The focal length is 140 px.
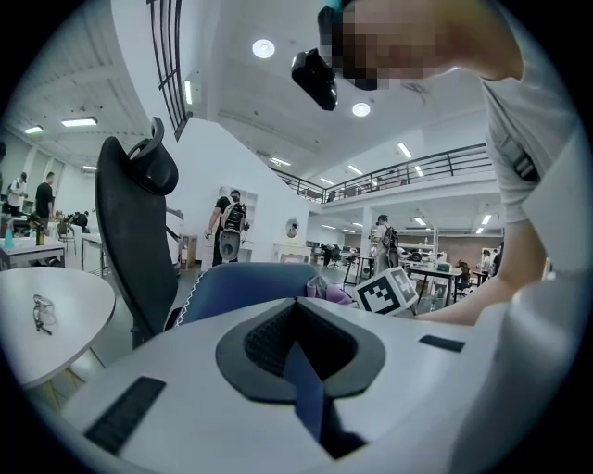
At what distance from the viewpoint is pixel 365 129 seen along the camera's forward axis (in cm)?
413.1

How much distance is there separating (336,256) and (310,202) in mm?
3264

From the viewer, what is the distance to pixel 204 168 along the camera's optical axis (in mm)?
2575

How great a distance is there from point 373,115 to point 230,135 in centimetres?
450.7

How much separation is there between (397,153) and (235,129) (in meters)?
7.277

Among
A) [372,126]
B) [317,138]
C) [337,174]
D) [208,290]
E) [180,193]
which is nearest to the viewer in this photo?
[208,290]

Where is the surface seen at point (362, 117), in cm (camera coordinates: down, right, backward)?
(-397.9, 233.6, -372.5)

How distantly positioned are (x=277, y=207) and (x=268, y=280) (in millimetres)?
3326

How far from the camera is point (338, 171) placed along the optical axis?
724.7 centimetres

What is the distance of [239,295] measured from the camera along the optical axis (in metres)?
0.175

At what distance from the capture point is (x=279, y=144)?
6.238 meters

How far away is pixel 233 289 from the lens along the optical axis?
6.79 inches

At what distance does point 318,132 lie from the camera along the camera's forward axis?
511.1cm

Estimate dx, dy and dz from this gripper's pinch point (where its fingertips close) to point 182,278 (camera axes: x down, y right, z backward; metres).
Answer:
(0.638, -1.688, -1.575)

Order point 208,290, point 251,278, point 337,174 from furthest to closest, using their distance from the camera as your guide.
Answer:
1. point 337,174
2. point 251,278
3. point 208,290

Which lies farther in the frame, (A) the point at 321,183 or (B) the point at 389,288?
(A) the point at 321,183

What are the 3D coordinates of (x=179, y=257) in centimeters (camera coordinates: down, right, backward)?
(44.5, -197.6, -196.1)

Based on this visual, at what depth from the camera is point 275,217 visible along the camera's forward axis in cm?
341.6

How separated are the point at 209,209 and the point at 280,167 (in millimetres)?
6270

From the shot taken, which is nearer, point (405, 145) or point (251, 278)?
point (251, 278)

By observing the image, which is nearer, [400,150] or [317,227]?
[400,150]

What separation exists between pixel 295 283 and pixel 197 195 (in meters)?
3.150

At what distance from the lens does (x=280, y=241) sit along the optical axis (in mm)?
3490

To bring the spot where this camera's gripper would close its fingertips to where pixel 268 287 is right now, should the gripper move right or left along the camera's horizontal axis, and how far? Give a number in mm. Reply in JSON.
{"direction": "left", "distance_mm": 52}

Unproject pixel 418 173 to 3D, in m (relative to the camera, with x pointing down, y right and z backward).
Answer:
(-1.689, 3.556, -3.074)

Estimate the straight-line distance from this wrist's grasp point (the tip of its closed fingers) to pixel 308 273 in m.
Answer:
0.204

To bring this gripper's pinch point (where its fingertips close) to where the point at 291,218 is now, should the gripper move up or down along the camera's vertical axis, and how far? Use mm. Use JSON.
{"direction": "up", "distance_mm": 403}
